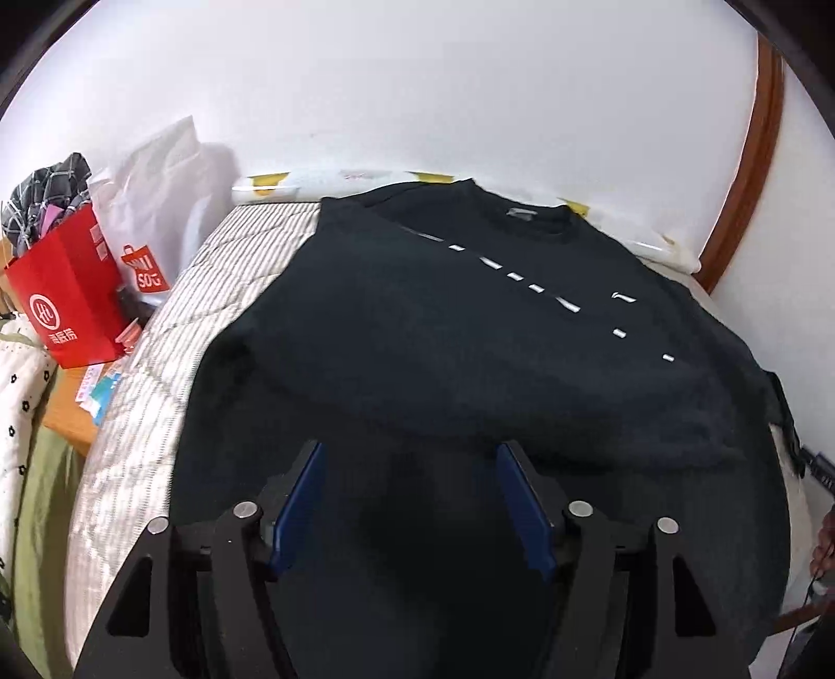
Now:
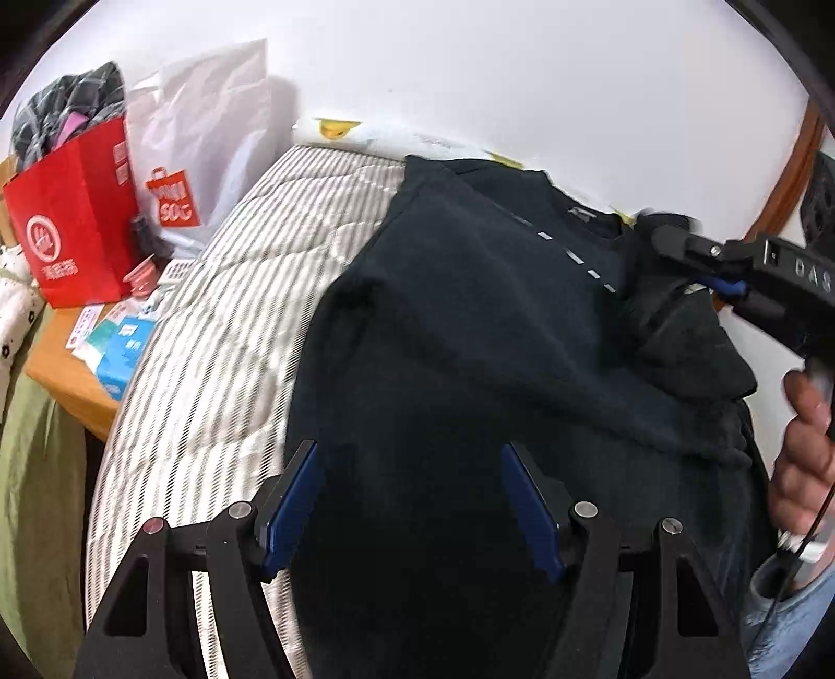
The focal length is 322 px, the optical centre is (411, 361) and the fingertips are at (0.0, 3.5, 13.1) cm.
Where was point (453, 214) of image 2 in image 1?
[351, 250]
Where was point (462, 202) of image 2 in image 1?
[364, 235]
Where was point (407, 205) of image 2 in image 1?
[305, 250]
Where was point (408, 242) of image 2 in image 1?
[293, 290]
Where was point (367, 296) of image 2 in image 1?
[240, 352]
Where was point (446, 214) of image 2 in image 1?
[344, 252]
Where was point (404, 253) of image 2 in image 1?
[285, 303]
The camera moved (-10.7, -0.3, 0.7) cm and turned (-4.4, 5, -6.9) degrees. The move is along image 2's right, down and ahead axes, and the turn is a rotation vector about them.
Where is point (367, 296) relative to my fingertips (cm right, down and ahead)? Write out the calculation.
Match in image 1: (240, 352)
Lens distortion: too large to triangulate
Depth ≈ 18.6 cm
Right of the camera = (x − centre x) × depth ÷ focal length = (367 − 411) × 18.6 ÷ 322 = -2.5 cm
Down from the camera = (y − centre y) × depth ÷ focal length = (296 − 361) × 18.6 ÷ 322 = -3.8 cm
Offset = (right, down, depth) − fingertips = (-2.5, -3.8, 18.6) − (0.0, 3.5, 13.1) = (-2.5, -7.3, 5.5) cm
If I closed now, would that point be between the fingertips? no
